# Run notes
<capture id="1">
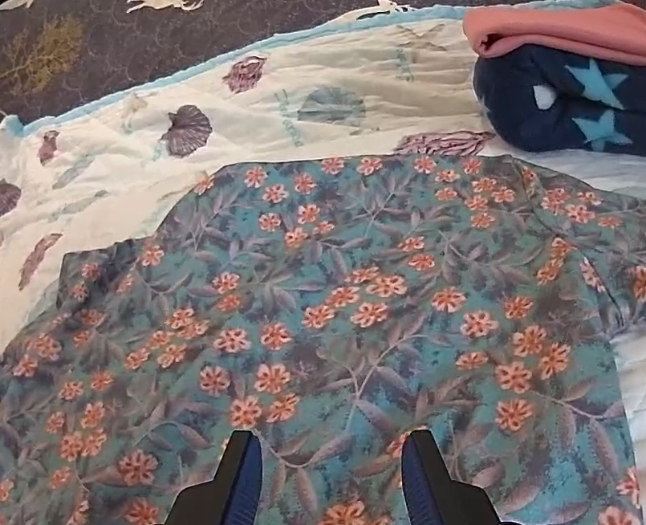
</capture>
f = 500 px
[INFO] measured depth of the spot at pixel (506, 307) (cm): 25
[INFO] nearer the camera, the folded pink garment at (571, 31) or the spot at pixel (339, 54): folded pink garment at (571, 31)
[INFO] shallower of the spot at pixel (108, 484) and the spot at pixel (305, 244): spot at pixel (108, 484)
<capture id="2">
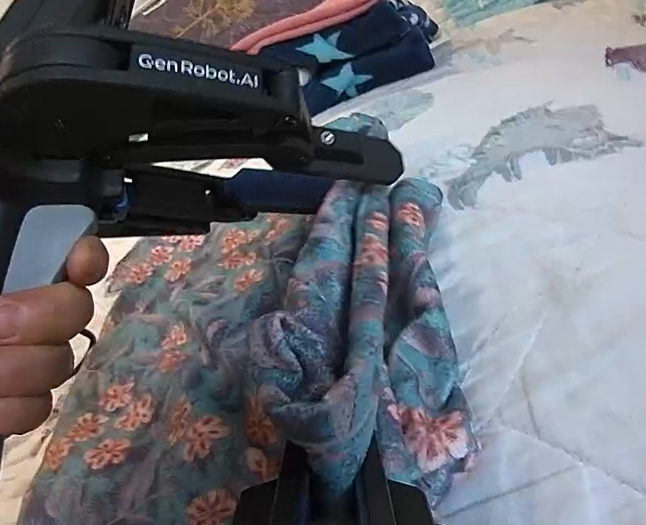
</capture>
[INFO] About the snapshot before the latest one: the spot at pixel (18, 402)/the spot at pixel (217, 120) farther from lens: spot at pixel (217, 120)
